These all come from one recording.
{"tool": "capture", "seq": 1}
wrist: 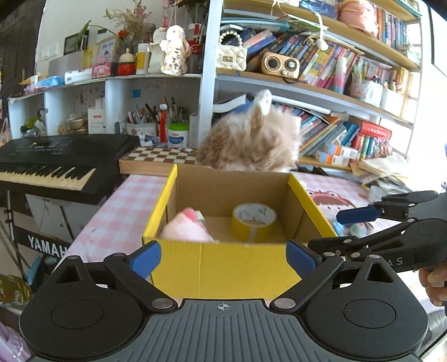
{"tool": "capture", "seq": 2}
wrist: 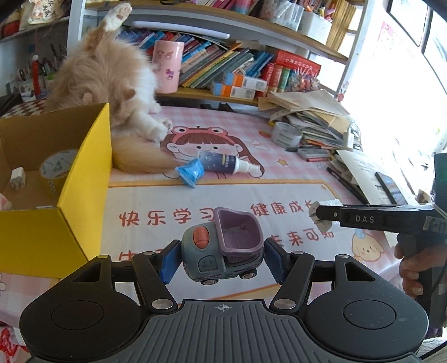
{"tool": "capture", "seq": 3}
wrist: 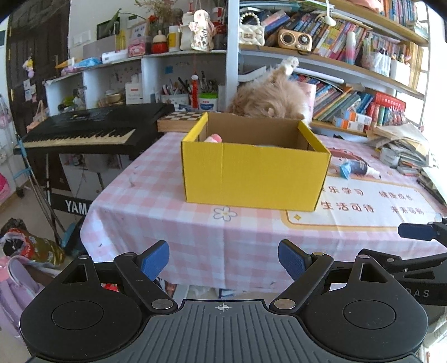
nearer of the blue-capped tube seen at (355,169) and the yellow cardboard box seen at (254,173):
yellow cardboard box
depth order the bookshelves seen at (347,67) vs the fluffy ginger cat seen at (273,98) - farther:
bookshelves
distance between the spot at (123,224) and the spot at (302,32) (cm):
87
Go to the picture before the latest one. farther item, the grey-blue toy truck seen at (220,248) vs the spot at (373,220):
spot at (373,220)
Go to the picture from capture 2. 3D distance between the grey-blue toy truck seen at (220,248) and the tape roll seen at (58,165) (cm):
32
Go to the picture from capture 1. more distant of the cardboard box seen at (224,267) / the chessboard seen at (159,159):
chessboard
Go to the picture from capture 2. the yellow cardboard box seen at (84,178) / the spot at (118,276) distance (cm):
13
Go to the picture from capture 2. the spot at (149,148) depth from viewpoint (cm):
34
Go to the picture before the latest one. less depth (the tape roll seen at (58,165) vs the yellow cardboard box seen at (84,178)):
yellow cardboard box
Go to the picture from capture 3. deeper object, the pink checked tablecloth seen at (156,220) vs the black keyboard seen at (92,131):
black keyboard
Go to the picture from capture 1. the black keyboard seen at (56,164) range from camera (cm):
55
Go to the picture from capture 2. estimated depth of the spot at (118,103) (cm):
32
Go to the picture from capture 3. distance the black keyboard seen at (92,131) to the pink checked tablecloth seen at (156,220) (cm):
61
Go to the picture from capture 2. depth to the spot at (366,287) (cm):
6
